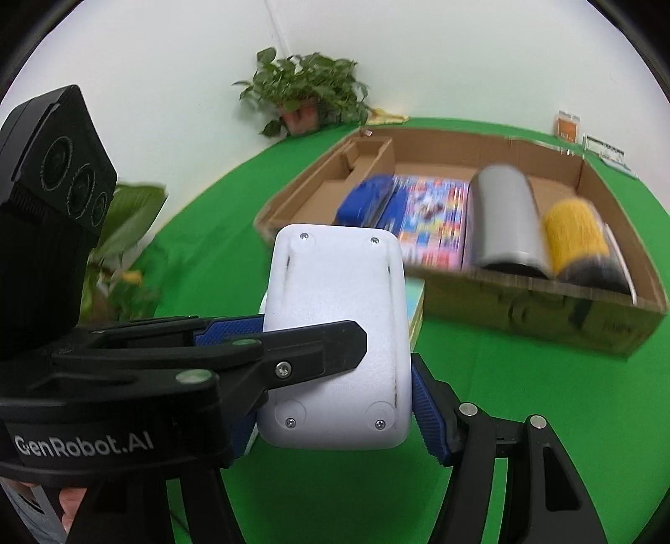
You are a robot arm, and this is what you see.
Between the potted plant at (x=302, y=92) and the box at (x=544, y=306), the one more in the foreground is the box.
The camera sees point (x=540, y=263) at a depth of 14.8 cm.
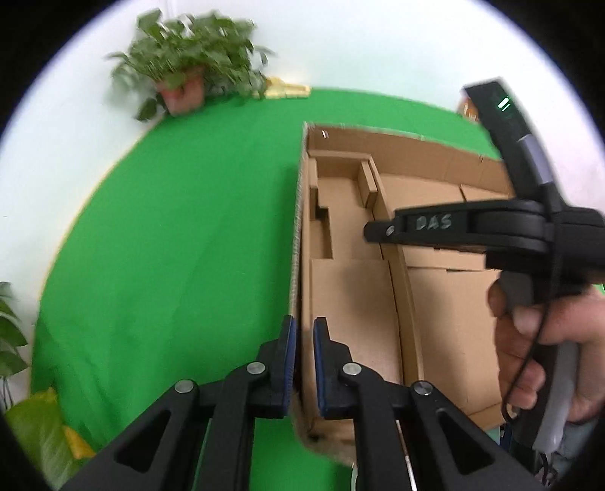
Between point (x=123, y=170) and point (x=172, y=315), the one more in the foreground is point (x=172, y=315).
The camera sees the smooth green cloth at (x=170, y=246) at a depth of 26.9 cm.
